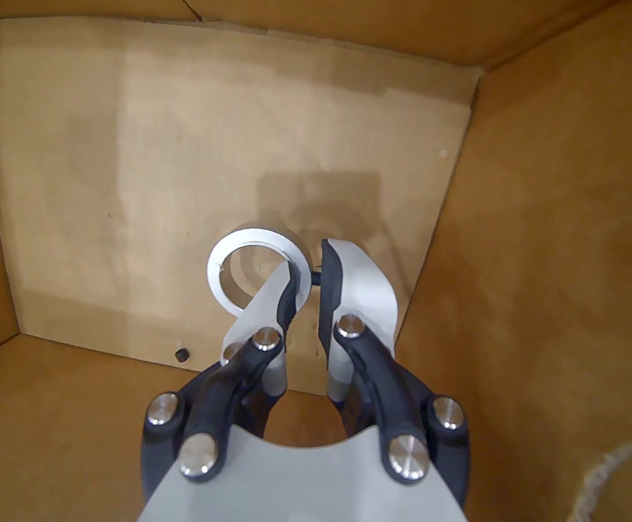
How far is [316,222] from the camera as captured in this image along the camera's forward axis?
0.533 ft

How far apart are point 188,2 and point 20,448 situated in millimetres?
244

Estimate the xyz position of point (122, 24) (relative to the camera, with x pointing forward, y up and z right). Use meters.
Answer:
(0.133, 0.124, -0.102)

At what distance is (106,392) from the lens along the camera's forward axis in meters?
0.175

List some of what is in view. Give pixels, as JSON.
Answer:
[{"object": "ring", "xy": [218, 274]}]

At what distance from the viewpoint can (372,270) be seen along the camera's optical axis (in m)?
0.107

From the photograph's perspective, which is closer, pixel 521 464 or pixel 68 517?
pixel 521 464

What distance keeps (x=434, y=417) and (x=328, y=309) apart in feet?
0.165

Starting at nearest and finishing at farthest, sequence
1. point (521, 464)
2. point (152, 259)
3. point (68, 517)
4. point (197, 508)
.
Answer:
point (197, 508)
point (521, 464)
point (68, 517)
point (152, 259)

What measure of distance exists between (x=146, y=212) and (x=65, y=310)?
0.107 m

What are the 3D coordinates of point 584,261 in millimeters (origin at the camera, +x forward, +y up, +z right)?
(67, 0, 69)

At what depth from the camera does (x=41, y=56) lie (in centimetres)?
13.9

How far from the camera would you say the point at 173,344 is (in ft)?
0.641

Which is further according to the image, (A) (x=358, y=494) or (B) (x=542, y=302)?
(B) (x=542, y=302)

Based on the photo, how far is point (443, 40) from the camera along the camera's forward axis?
113mm

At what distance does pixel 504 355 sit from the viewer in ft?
0.284

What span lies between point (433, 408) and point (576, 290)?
4.8 centimetres

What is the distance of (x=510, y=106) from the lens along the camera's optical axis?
110 millimetres
